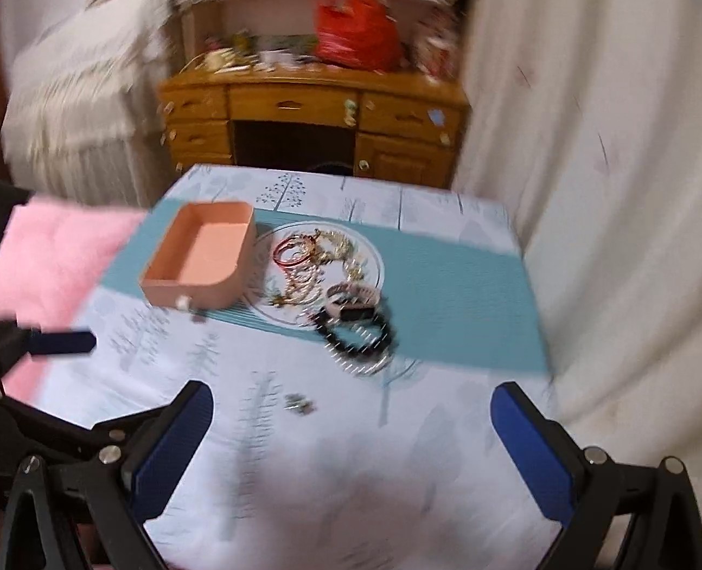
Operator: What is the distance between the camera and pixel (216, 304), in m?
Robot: 0.392
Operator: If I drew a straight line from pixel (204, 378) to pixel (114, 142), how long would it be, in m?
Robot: 1.360
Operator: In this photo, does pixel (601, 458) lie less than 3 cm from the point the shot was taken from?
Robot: No
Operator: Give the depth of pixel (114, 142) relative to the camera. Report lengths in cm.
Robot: 108.4
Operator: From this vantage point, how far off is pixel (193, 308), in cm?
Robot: 39.4
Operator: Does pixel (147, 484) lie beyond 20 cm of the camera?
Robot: No
